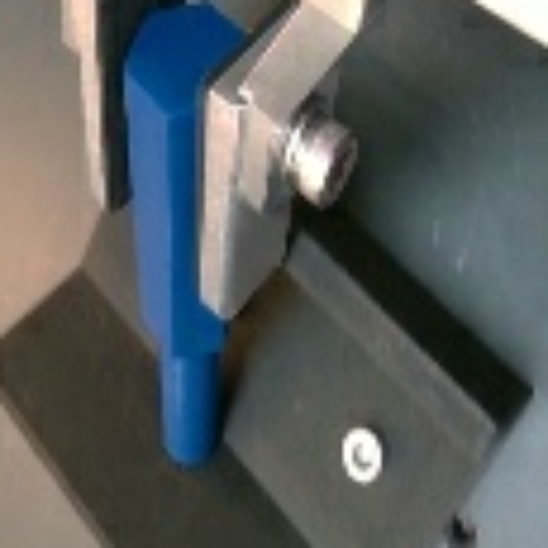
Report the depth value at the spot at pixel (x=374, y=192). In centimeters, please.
19.9 cm
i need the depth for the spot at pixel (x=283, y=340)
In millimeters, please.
201 mm
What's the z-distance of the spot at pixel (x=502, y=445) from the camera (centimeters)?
18.5 cm
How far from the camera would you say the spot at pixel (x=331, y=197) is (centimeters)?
11.7 cm
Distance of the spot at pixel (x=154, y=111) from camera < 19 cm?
yes
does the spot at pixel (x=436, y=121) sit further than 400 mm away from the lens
no
